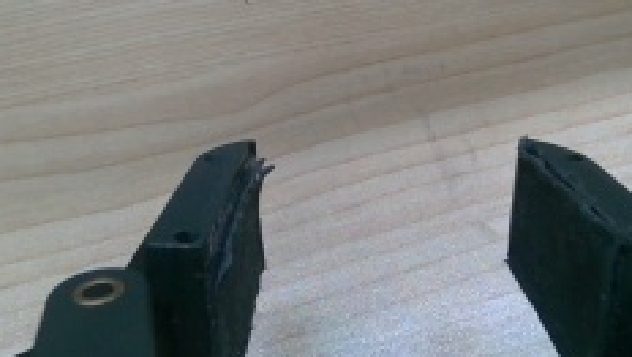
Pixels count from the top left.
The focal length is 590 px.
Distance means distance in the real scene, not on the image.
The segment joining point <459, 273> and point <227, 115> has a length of 77 millimetres.
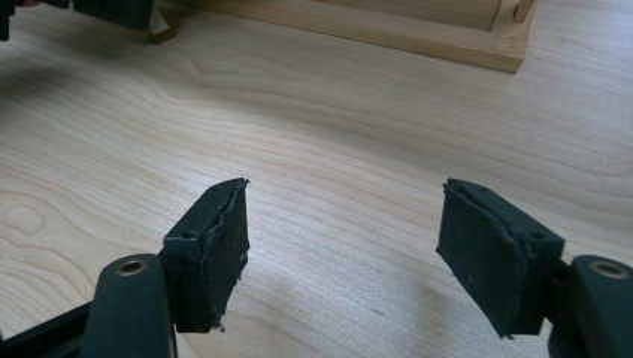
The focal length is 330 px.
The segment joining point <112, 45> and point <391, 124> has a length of 205 millimetres.
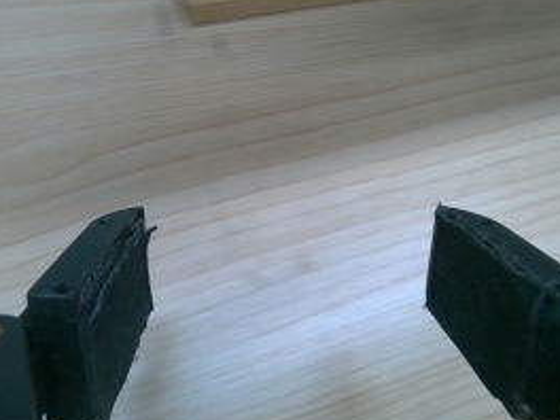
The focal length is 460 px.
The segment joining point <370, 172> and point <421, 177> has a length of 19 millimetres.
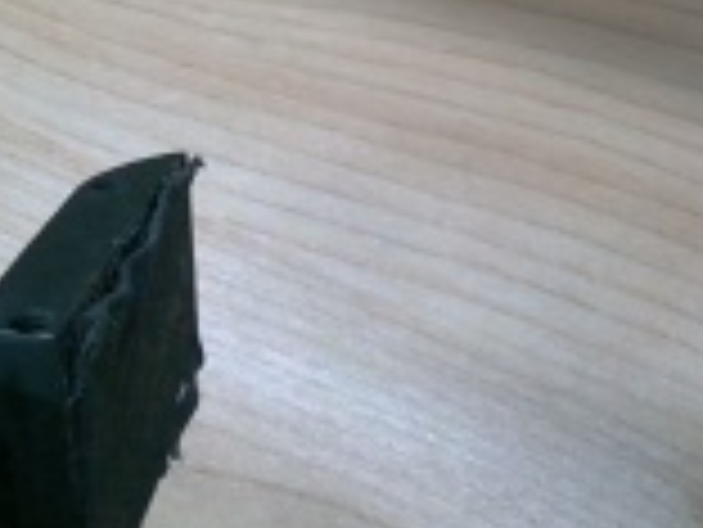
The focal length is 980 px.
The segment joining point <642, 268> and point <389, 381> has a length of 39 millimetres.
